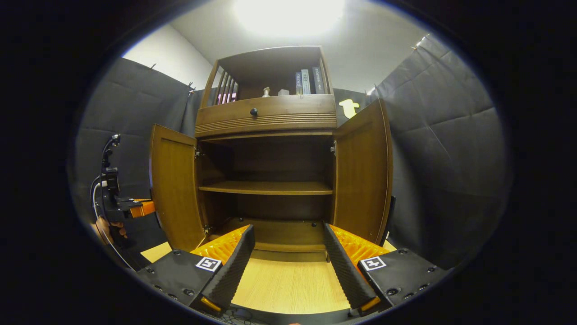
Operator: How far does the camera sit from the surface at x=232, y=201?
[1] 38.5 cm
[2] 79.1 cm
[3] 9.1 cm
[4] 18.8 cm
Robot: 2
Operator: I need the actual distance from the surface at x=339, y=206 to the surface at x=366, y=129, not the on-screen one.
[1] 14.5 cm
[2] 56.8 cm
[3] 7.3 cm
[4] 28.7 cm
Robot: 4
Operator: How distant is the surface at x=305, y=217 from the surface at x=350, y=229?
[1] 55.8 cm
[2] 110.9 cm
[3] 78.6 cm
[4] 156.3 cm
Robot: 1
